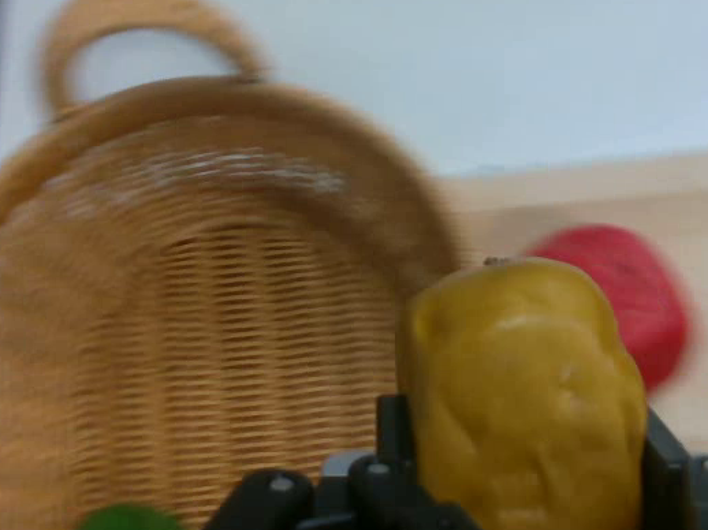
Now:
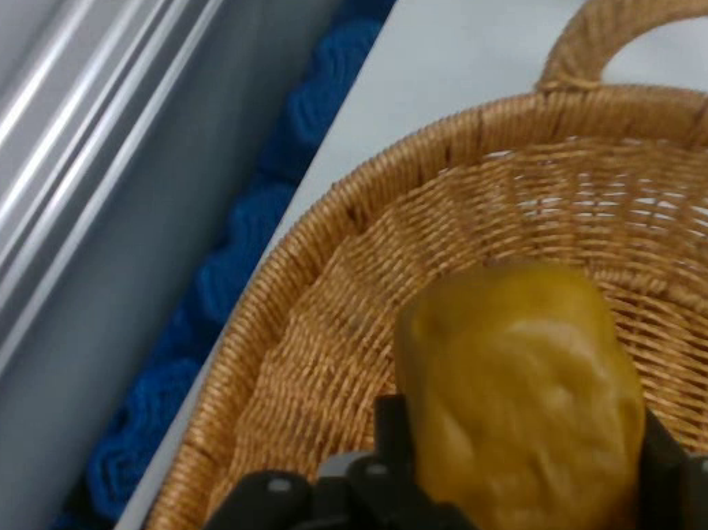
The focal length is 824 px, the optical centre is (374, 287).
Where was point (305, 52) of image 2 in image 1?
hidden
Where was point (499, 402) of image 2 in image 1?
moved
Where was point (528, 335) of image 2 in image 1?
moved
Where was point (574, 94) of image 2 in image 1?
[73, 122]
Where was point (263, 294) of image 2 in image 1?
out of view
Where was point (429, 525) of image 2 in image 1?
on the gripper
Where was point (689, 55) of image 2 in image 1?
[205, 51]
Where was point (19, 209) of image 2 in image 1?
out of view
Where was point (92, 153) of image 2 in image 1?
out of view
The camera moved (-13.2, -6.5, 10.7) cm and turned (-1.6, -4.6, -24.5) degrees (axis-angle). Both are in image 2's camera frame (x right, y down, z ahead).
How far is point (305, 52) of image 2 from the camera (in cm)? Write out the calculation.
Same point in image 1: hidden, so can't triangulate
Estimated depth: about 70.4 cm
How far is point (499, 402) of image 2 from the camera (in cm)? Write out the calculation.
Same point in image 1: it moved, so can't triangulate
Estimated depth: about 14.5 cm
